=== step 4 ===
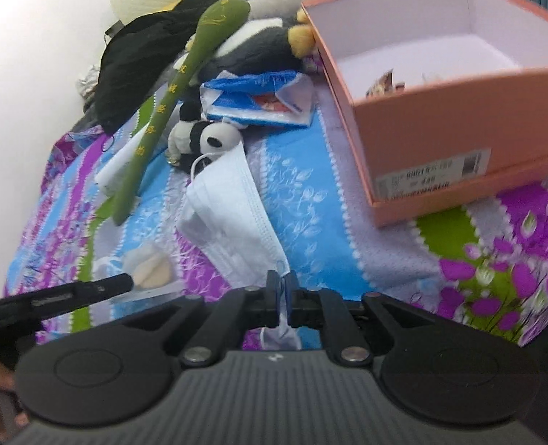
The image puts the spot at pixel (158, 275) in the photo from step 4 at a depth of 25.9 centimetres.
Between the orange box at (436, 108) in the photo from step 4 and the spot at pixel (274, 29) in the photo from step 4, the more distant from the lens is the spot at pixel (274, 29) in the photo from step 4.
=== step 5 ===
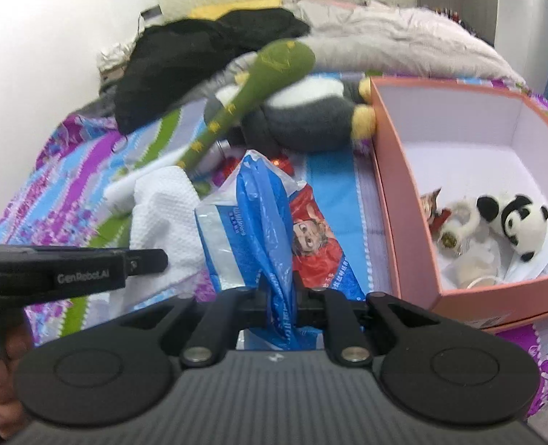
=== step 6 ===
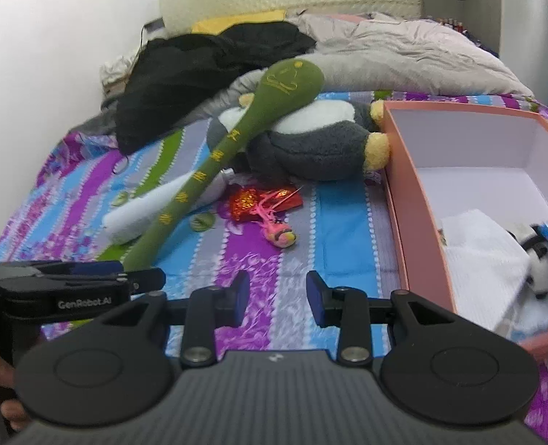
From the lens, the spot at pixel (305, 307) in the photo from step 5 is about 9.9 centimetres away.
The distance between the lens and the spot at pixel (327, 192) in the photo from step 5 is 37.0 centimetres.
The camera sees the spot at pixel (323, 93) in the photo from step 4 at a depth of 34.6 centimetres.
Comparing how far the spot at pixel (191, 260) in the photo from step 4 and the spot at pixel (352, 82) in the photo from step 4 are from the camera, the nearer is the spot at pixel (191, 260) in the photo from step 4.
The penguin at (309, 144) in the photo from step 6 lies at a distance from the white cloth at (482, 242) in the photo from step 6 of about 24.2 centimetres.
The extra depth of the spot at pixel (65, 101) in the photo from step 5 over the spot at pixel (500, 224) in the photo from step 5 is 94.1 centimetres.
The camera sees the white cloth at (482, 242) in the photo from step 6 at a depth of 22.5 centimetres.
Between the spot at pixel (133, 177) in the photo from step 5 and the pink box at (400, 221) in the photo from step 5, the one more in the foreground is the pink box at (400, 221) in the photo from step 5.
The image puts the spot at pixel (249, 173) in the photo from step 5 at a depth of 16.0 centimetres.
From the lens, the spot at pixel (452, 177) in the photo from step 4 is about 16.0 centimetres away.
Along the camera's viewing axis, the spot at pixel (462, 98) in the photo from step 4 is 11.0 centimetres out.
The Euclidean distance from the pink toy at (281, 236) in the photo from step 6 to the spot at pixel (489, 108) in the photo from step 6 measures 37.8 centimetres.
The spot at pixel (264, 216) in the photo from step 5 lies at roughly 14.4 centimetres from the camera.
